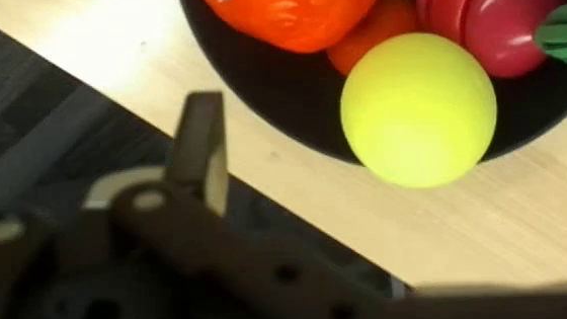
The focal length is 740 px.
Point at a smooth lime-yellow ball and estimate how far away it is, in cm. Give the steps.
Location: (420, 110)
Opposite edges: (364, 56), (473, 165)
Apparent size = √((473 − 364)² + (165 − 56)²) = 154 px
Actual size ≈ 5.8 cm
Depth = focal length × actual size ÷ apparent size = 740 × 5.8 ÷ 154 = 27.9 cm
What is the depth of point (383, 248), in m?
0.414
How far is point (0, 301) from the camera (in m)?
0.089
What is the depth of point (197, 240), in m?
0.098
